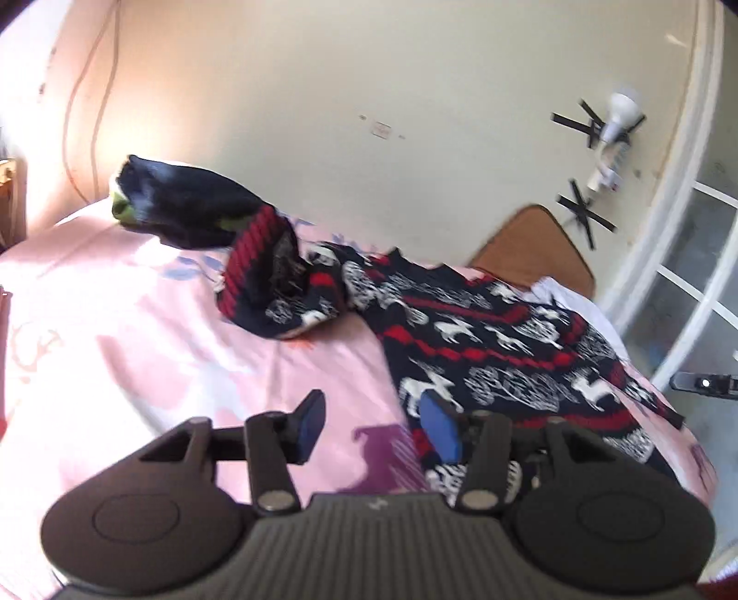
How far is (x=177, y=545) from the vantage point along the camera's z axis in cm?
4.1

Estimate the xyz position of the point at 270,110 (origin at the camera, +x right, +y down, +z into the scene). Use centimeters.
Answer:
(-18.1, -34.6, 47.9)

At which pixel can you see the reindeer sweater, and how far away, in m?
(498, 351), 0.404 m

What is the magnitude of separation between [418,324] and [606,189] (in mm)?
606

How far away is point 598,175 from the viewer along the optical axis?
0.601 m

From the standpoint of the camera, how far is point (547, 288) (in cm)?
64.9

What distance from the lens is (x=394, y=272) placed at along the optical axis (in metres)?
0.518

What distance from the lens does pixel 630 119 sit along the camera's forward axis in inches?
19.36

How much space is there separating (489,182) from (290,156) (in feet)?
1.232

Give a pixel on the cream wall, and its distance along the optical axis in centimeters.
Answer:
(369, 69), 47.0 centimeters

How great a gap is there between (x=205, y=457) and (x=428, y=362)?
27.0cm

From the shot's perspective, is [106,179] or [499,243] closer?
[106,179]

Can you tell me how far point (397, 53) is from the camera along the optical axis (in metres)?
0.458

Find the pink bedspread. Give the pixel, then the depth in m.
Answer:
(139, 342), 0.206 m

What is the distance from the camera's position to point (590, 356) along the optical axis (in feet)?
1.667

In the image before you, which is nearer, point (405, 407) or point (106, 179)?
point (405, 407)

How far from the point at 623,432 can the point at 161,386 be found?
0.478 metres

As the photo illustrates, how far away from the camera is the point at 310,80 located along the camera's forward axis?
1.521ft

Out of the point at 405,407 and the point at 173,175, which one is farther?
the point at 173,175

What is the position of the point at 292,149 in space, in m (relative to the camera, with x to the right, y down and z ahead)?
(-0.147, -0.285, 0.525)
